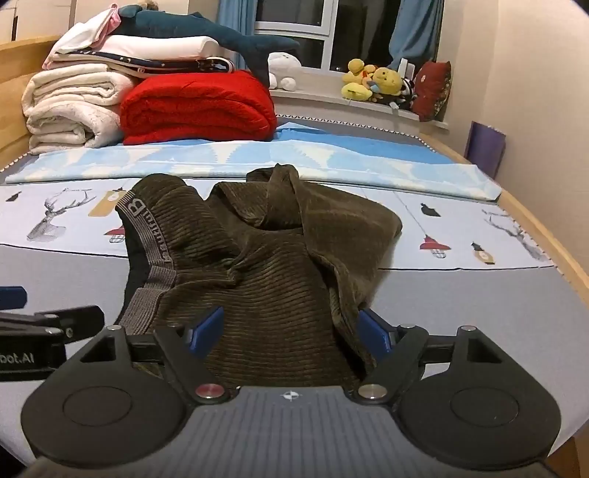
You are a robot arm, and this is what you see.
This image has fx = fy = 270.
Which would the camera see as farther away: pixel (136,60) or pixel (306,56)?
pixel (306,56)
What's the depth to pixel (262,26)? Answer in inches.
64.4 inches
So how far away from us is pixel (347,60) in this picture? Answer in inches.
71.8 inches
